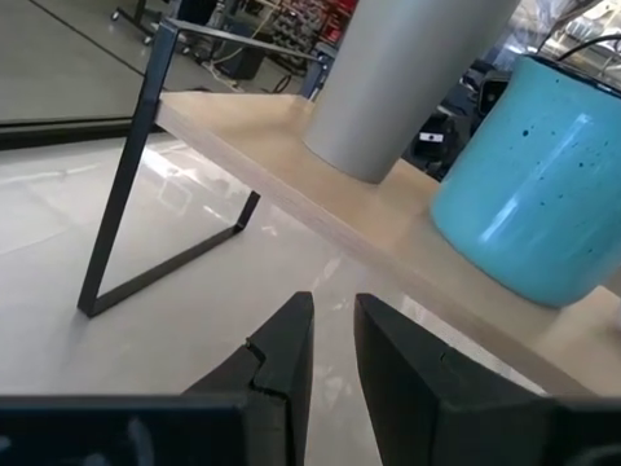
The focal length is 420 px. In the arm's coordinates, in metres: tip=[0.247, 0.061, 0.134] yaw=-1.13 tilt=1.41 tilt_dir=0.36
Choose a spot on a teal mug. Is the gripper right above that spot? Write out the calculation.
Teal mug: at (564, 168)
Where the gripper would land: below the picture
Offset right in the picture ≈ 0.099 m
Offset up in the picture ≈ 0.096 m
Picture right, in the arm's axes = (cos(yaw), sin(yaw)) = (cos(-1.13), sin(-1.13)) = (0.427, -0.904)
Picture up, in the arm's axes = (-sin(yaw), cos(yaw)) = (0.904, 0.427)
Move = offset right × picture right + offset up × picture up = 0.099 × (0.427, -0.904) + 0.096 × (0.904, 0.427) = (0.129, -0.049) m
Target = tip + move = (0.247, 0.061) + (0.129, -0.049) = (0.376, 0.012) m
Length of the move = √(0.129² + (-0.049)²) = 0.138 m
Lined up (within 0.02 m)? 0.138 ≥ 0.02, so no
